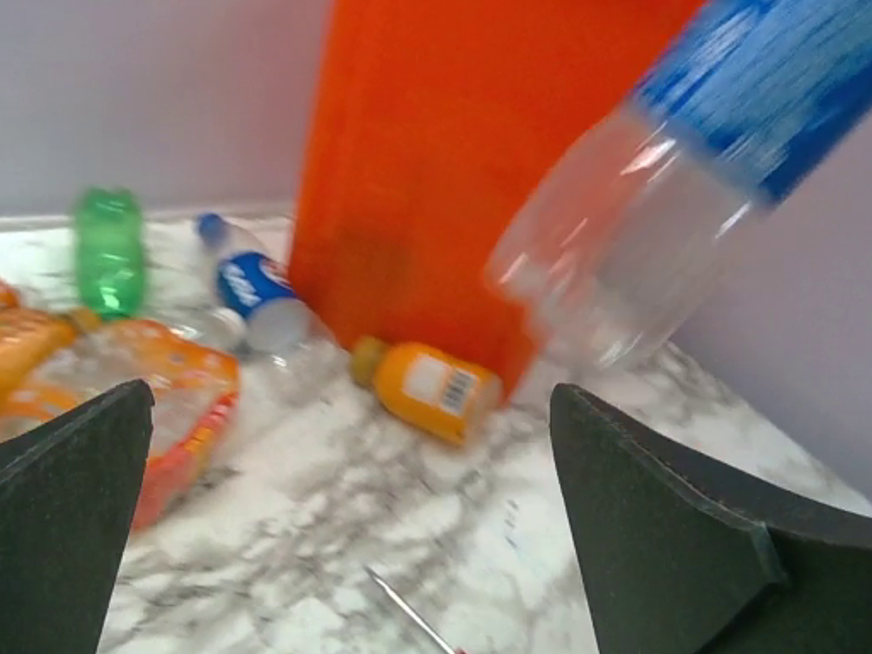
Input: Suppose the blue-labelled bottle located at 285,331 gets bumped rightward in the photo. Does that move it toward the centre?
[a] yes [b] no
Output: [a]
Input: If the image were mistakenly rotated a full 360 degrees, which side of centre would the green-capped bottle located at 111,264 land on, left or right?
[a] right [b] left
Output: [b]
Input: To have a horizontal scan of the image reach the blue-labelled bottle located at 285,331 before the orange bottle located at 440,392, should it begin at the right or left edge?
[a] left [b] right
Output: [a]
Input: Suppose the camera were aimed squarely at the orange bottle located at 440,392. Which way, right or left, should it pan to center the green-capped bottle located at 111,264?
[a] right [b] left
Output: [b]
